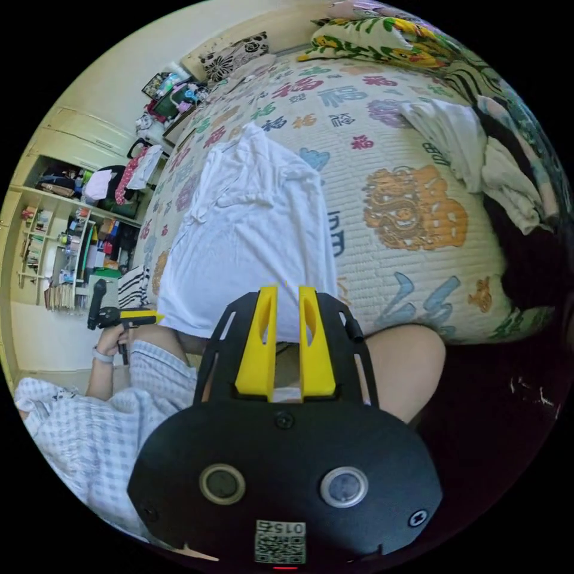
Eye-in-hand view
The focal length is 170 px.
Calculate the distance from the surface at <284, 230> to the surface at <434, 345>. Approximately 30.7 cm
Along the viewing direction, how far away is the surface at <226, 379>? Approximately 6.1 cm
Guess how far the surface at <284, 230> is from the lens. Approximately 29.2 cm
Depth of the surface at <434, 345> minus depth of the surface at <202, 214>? Approximately -21.9 cm
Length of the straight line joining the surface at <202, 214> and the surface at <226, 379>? Approximately 46.2 cm
